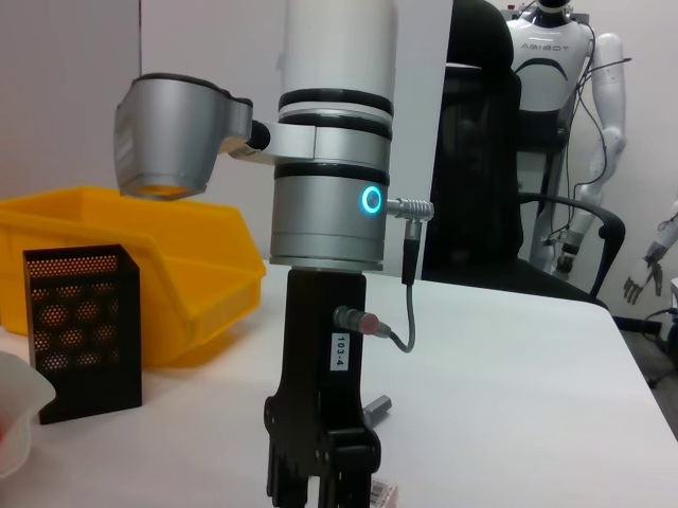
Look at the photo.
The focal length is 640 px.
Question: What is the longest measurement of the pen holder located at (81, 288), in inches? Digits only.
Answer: 5.0

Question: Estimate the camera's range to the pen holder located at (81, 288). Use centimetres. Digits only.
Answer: 44.4

